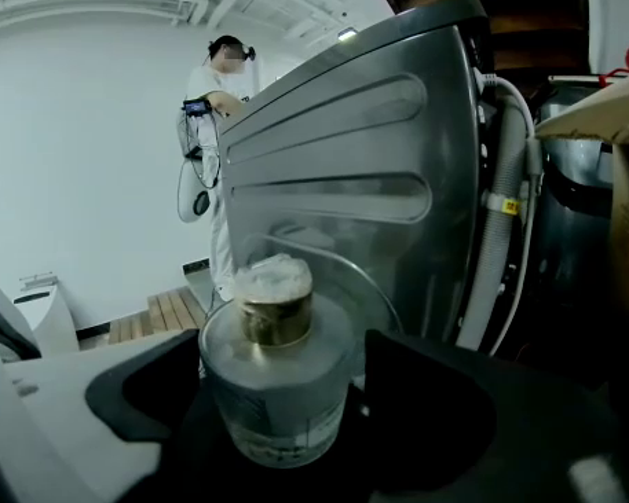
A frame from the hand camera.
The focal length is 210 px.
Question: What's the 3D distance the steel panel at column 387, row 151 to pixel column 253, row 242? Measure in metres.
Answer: ~0.323 m

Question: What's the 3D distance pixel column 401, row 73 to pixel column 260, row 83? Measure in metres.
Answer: ~2.228 m

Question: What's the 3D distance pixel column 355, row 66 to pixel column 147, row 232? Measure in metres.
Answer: ~1.772 m

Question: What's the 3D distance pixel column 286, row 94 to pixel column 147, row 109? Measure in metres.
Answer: ~1.692 m

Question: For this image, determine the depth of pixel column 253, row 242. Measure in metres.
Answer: ~0.429 m

